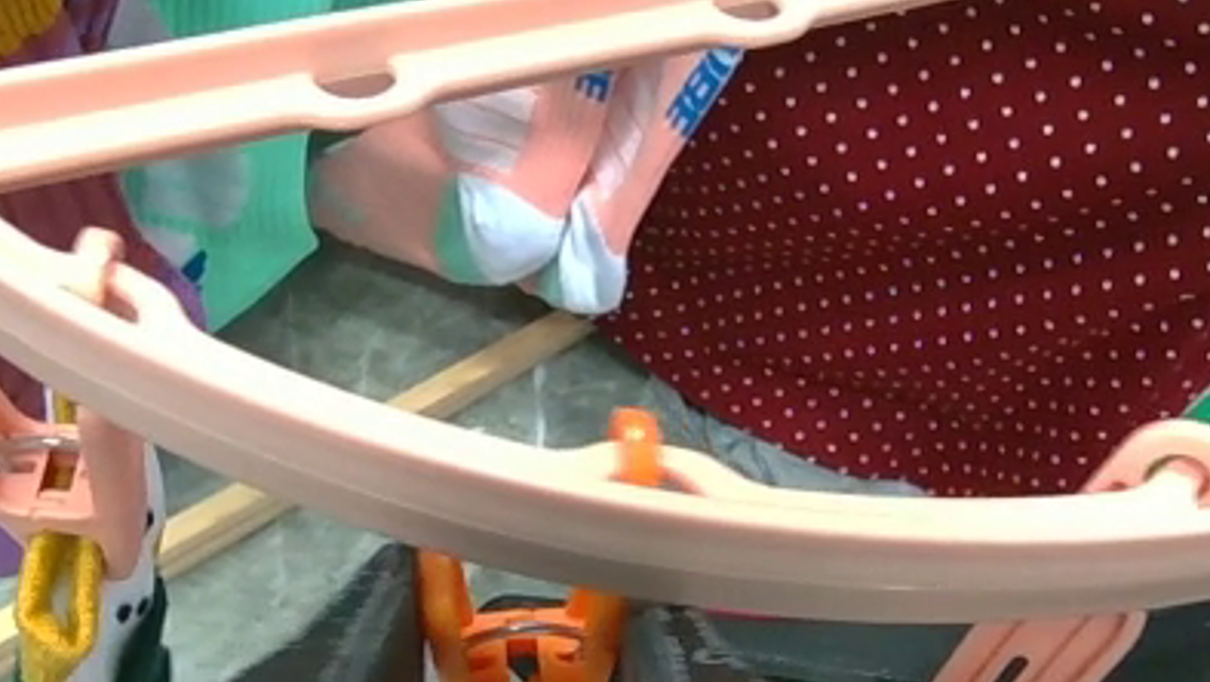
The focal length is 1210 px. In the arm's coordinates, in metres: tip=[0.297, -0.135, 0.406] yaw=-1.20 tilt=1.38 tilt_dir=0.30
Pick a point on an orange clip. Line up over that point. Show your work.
Orange clip: pixel (517, 668)
Spot straight below the gripper: (531, 580)
Offset right in the picture: about 0.000 m
Offset up in the picture: about -0.010 m
Picture right, in the arm's axes = (cos(yaw), sin(yaw)) = (cos(-1.20), sin(-1.20)) = (0.362, -0.932)
Picture up, in the arm's axes = (-sin(yaw), cos(yaw)) = (0.932, 0.362)
Move = offset right * picture right + offset up * picture up = 0.000 * (0.362, -0.932) + (-0.010) * (0.932, 0.362) = (-0.009, -0.004) m
New position = tip + move = (0.297, -0.135) + (-0.009, -0.004) = (0.288, -0.139) m
Length of the move = sqrt((-0.009)^2 + (-0.004)^2) = 0.010 m
Already lined up (within 0.02 m)? 0.010 < 0.02, so yes
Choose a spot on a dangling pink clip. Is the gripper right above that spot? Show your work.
Dangling pink clip: pixel (1057, 658)
Spot straight below the gripper: (531, 580)
Offset right in the picture: about 0.062 m
Offset up in the picture: about -0.009 m
Picture right, in the arm's axes = (cos(yaw), sin(yaw)) = (cos(-1.20), sin(-1.20)) = (0.362, -0.932)
Picture up, in the arm's axes = (-sin(yaw), cos(yaw)) = (0.932, 0.362)
Move = offset right * picture right + offset up * picture up = 0.062 * (0.362, -0.932) + (-0.009) * (0.932, 0.362) = (0.014, -0.061) m
New position = tip + move = (0.297, -0.135) + (0.014, -0.061) = (0.311, -0.196) m
Length of the move = sqrt(0.014^2 + (-0.061)^2) = 0.063 m
Lined up (within 0.02 m)? 0.063 >= 0.02, so no
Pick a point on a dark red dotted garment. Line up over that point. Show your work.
Dark red dotted garment: pixel (962, 244)
Spot straight below the gripper: (531, 580)
Offset right in the picture: about 0.223 m
Offset up in the picture: about 0.230 m
Picture right, in the arm's axes = (cos(yaw), sin(yaw)) = (cos(-1.20), sin(-1.20)) = (0.362, -0.932)
Picture up, in the arm's axes = (-sin(yaw), cos(yaw)) = (0.932, 0.362)
Move = offset right * picture right + offset up * picture up = 0.223 * (0.362, -0.932) + 0.230 * (0.932, 0.362) = (0.295, -0.125) m
New position = tip + move = (0.297, -0.135) + (0.295, -0.125) = (0.592, -0.260) m
Length of the move = sqrt(0.295^2 + (-0.125)^2) = 0.320 m
Already lined up (within 0.02 m)? 0.320 >= 0.02, so no
